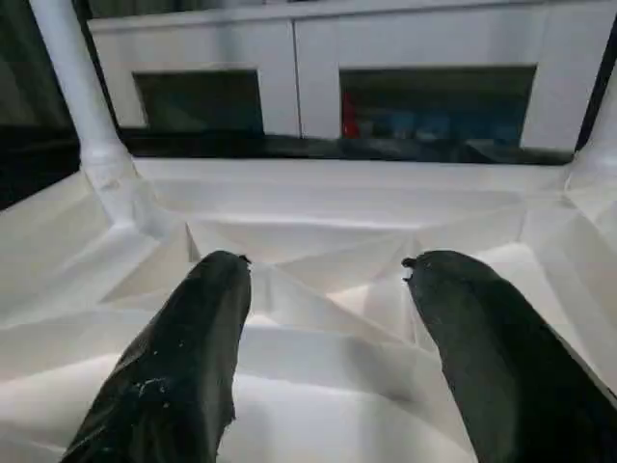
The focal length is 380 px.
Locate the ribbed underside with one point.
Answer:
[318,222]

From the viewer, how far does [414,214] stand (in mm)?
317

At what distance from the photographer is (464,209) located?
1.020 feet

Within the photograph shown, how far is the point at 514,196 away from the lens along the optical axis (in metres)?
0.299
